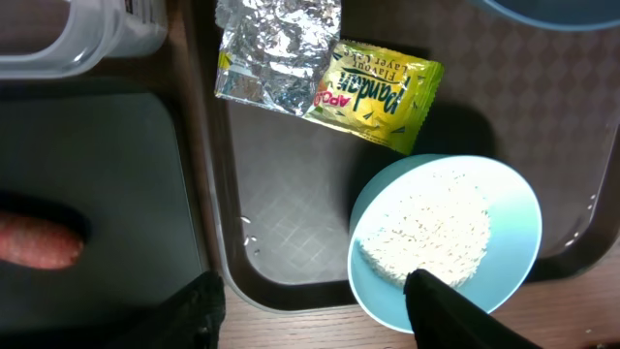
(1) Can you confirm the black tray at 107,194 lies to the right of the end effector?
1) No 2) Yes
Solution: 1
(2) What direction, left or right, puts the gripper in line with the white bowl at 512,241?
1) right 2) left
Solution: 1
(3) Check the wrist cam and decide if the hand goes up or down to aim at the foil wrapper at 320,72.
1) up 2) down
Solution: 1
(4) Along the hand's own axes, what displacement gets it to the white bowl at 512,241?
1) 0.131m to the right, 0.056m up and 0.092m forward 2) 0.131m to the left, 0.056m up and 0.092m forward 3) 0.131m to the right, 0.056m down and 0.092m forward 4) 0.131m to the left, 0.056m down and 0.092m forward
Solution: 3
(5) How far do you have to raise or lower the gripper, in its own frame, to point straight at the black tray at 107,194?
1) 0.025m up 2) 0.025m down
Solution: 2
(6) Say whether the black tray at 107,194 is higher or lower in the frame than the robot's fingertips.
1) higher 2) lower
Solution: 1
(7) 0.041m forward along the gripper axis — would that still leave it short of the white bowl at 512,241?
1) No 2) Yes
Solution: 2
